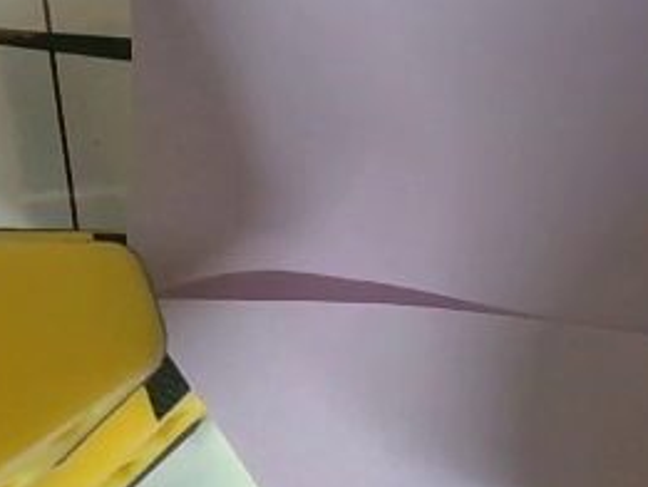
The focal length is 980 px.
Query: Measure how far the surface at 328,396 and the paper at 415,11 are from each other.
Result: Roughly 51 mm.
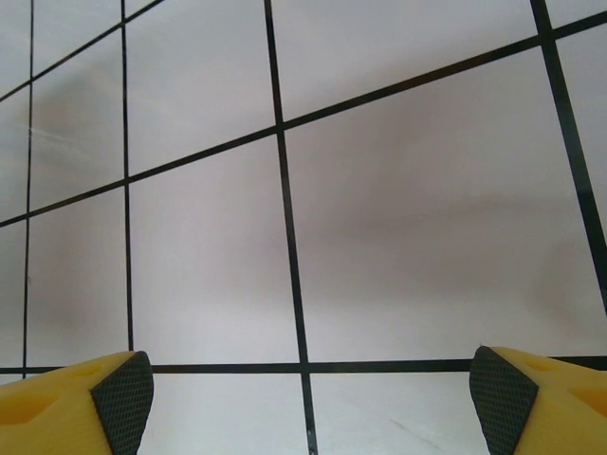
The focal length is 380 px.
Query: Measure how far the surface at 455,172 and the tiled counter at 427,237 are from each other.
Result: Roughly 24 mm.
